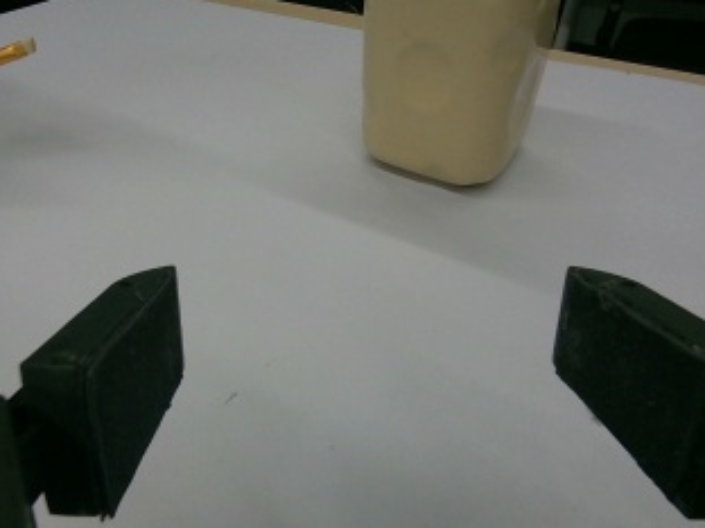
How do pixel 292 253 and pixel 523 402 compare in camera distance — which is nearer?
pixel 523 402

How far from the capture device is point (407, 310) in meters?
0.214

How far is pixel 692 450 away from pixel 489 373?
12.1cm

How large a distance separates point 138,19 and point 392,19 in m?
0.393

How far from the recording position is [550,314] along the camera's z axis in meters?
0.213

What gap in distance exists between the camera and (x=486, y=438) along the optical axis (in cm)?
17.2

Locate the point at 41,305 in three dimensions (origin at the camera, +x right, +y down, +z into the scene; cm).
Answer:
(-13.9, 1.9, 21.1)

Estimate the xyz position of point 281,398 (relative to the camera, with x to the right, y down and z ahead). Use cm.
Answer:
(-2.7, 5.0, 18.1)

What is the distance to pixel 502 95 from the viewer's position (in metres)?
0.237

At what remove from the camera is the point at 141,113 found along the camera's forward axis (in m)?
0.347

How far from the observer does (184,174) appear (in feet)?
0.948

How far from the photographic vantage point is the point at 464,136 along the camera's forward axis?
250 millimetres

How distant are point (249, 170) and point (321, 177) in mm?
44

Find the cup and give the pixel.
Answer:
(450, 82)

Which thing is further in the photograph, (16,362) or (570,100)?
(570,100)

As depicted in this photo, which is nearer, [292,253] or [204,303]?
[204,303]

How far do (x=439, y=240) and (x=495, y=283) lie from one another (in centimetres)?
3.7

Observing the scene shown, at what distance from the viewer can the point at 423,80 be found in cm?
24.1
